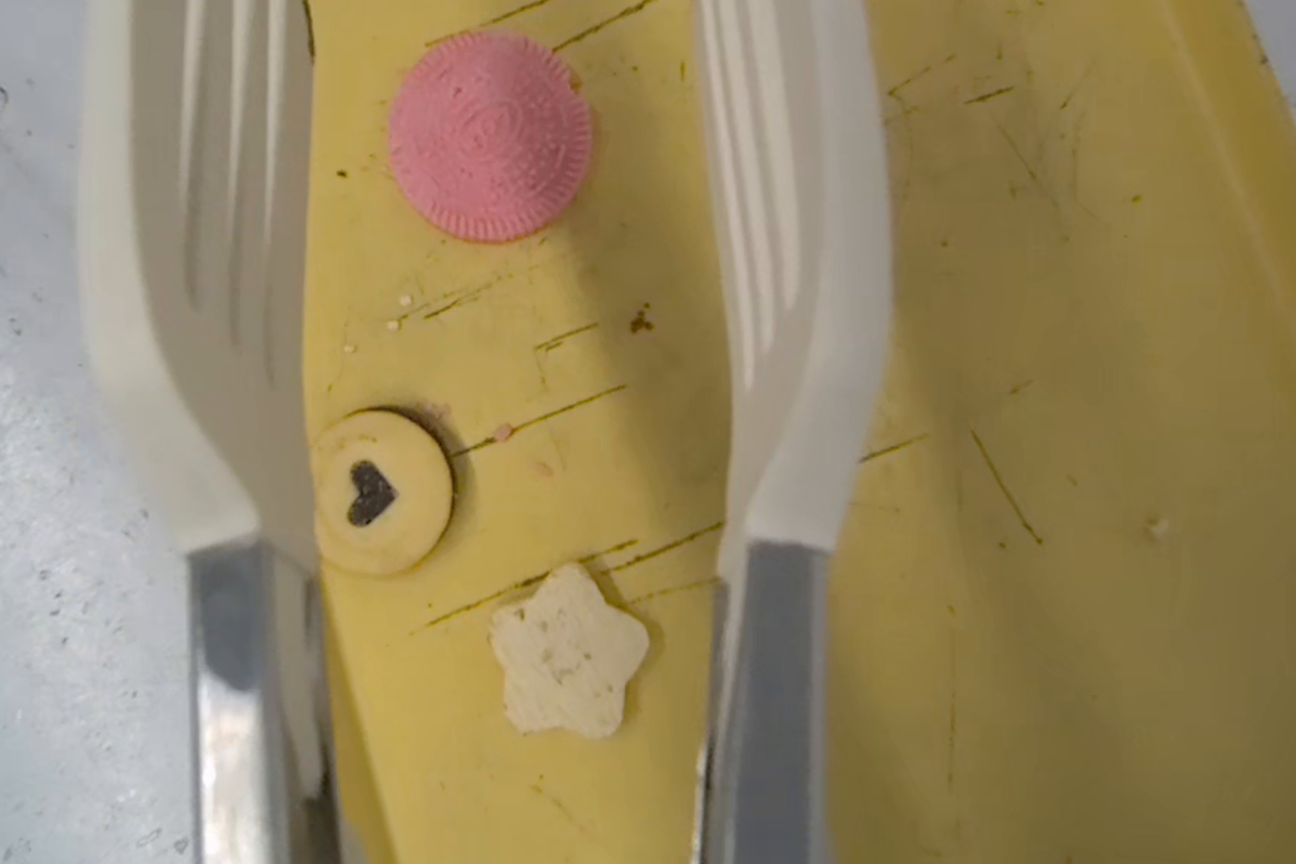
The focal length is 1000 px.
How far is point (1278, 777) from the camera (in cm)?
19.4
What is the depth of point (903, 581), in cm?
20.0
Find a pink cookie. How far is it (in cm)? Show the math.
Location: (487, 141)
Edges: (489, 33), (489, 242)
Size in pixels = 242 - 33 = 209 px
Real size ≈ 4.2 cm
Depth = focal length * real size / size in pixels = 1000 * 4.2 / 209 = 20.1 cm
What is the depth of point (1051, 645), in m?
0.198
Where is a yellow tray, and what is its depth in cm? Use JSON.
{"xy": [1180, 710], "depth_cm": 19.6}
